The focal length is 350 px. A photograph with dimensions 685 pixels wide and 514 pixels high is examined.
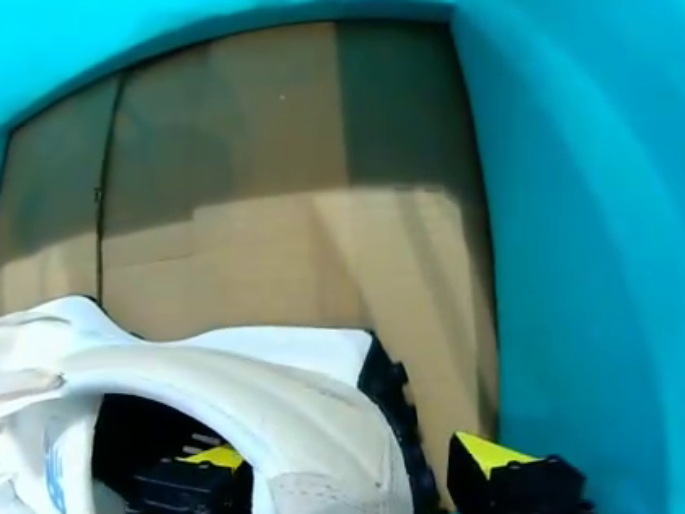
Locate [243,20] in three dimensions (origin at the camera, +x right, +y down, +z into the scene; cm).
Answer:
(-6.1, -14.6, 16.8)

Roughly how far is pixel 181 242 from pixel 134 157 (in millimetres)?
67

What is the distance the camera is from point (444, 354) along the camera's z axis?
0.490ft

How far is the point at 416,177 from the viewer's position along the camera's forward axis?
161 mm

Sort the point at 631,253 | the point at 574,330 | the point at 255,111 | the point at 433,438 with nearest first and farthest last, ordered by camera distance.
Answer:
the point at 631,253 < the point at 574,330 < the point at 433,438 < the point at 255,111

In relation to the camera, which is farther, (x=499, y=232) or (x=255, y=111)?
(x=255, y=111)

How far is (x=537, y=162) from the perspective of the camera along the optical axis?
0.11 meters

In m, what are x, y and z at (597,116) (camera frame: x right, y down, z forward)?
(0.068, -0.042, 0.070)

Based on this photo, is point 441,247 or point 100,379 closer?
point 100,379

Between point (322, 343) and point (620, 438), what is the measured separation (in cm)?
10.7

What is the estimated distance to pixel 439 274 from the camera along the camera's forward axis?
154mm

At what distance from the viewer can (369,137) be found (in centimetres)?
16.5

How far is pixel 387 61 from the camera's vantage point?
172mm

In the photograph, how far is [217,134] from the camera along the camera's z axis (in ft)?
0.56

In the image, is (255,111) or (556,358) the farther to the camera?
(255,111)

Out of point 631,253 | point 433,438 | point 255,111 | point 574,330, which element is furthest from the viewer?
point 255,111

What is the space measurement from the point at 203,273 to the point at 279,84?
0.11m

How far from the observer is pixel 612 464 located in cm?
5.9

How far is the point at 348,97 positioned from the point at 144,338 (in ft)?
0.54

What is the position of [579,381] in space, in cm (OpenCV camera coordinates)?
(7.3, 3.6, 8.3)

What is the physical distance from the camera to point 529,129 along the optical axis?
0.11 metres

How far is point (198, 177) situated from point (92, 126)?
0.11 m

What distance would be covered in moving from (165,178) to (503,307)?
18.3 cm
